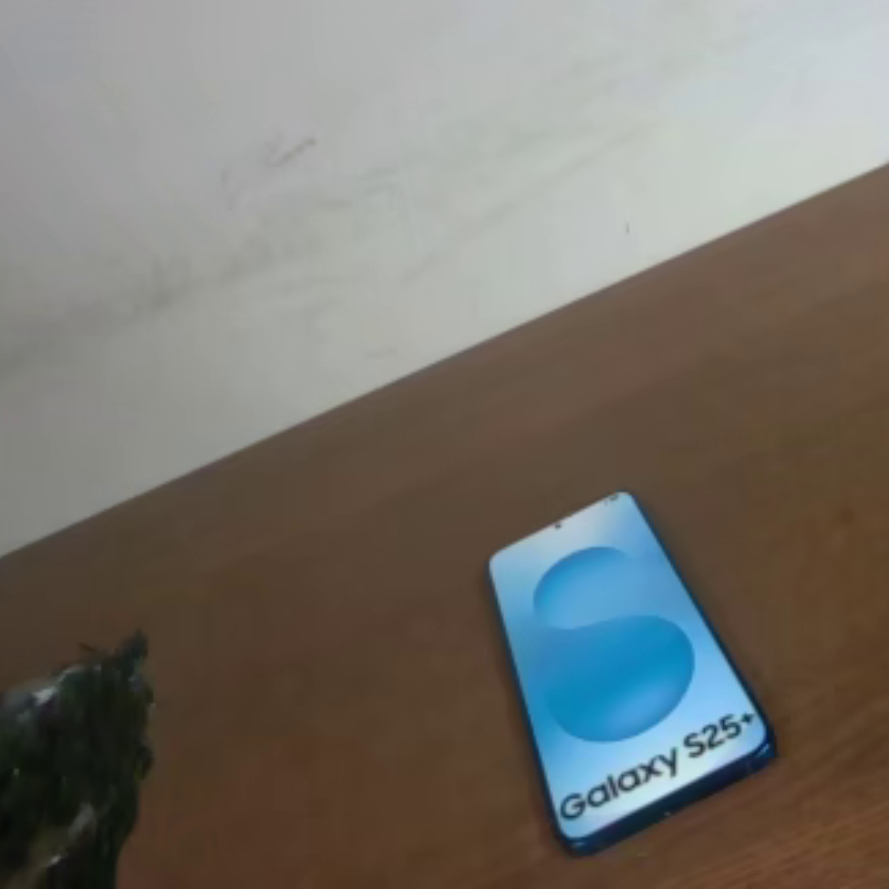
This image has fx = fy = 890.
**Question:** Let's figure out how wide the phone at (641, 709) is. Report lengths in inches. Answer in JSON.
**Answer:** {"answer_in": 2.9}

